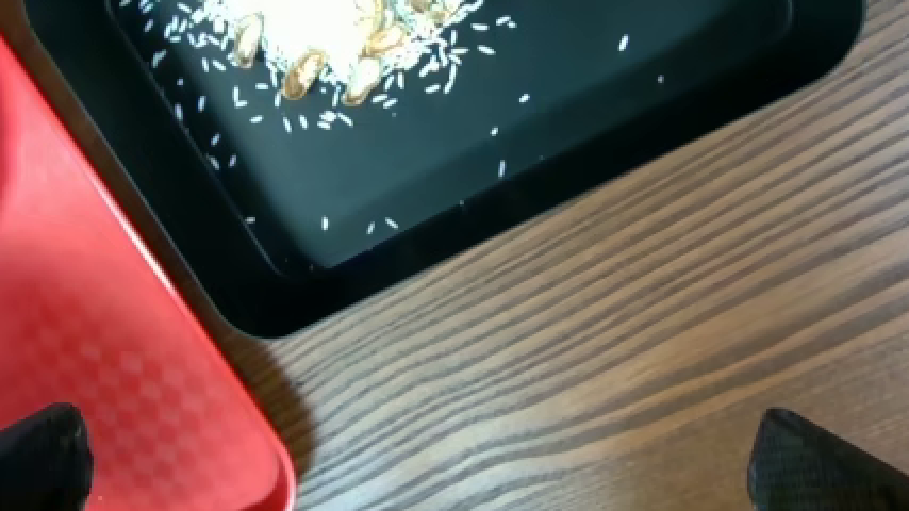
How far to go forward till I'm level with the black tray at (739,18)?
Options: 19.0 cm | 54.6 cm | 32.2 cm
19.0 cm
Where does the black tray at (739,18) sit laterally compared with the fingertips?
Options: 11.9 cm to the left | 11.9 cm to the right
11.9 cm to the right
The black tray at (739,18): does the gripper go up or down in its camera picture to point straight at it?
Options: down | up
up
